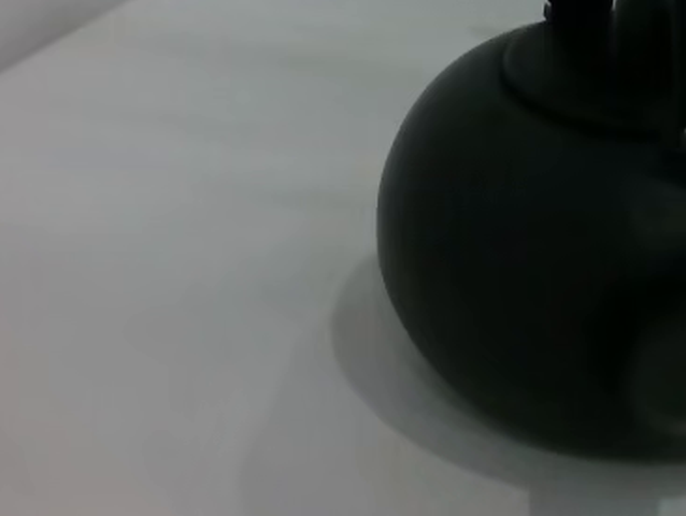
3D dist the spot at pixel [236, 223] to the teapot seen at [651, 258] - 0.191m
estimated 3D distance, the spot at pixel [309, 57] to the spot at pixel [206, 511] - 0.280m
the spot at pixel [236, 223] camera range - 0.393m
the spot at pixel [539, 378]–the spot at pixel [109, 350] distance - 0.137m
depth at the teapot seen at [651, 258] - 0.231m
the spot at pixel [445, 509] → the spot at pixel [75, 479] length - 0.093m
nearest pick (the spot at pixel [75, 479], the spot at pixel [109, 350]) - the spot at pixel [75, 479]
